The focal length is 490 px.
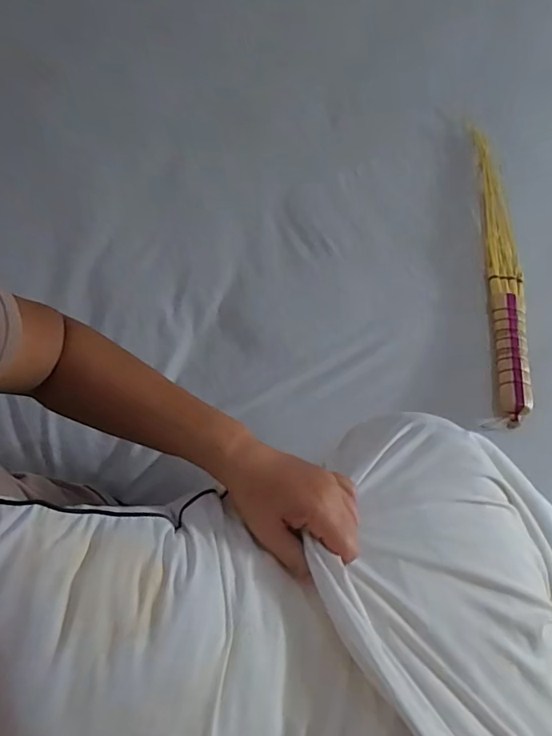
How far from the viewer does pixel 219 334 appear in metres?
0.700

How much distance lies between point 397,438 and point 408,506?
2.63 inches

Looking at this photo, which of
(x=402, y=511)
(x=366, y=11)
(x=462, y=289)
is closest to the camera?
(x=402, y=511)

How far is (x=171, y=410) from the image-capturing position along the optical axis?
402 millimetres

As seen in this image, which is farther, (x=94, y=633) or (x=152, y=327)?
(x=152, y=327)

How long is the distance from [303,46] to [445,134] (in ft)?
2.192

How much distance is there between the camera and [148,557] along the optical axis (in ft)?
1.058

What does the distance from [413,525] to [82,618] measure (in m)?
0.261

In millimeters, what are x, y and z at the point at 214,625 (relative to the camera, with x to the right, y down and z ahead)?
(-40, 166, 318)

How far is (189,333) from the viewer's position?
2.285ft

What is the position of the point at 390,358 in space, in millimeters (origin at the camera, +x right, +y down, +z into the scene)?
(162, -13, 693)

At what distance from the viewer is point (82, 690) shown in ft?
0.929

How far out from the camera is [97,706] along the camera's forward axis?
283 mm

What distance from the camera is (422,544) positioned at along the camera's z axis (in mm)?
409

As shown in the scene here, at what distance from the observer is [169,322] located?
698 millimetres

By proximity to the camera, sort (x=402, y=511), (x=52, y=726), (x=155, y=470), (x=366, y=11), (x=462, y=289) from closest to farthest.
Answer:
1. (x=52, y=726)
2. (x=402, y=511)
3. (x=155, y=470)
4. (x=462, y=289)
5. (x=366, y=11)

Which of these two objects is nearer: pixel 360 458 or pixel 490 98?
pixel 360 458

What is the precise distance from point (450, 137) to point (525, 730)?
32.91 inches

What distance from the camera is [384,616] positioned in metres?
0.386

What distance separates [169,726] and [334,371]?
46.6 centimetres

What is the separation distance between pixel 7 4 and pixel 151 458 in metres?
1.110

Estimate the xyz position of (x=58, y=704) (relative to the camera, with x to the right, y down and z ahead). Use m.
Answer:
(-0.123, 0.191, 0.280)

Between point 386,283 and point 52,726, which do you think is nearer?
point 52,726
